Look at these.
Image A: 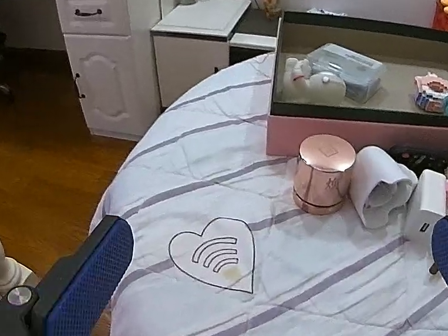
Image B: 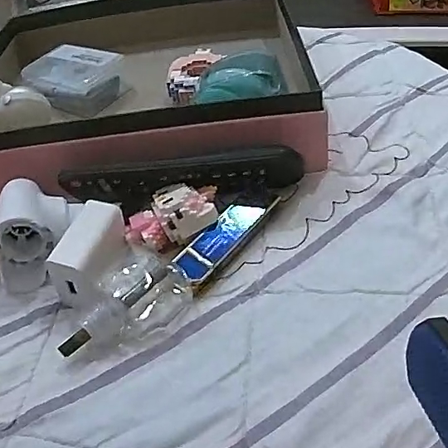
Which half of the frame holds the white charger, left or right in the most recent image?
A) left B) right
A) left
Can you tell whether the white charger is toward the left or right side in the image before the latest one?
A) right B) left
A) right
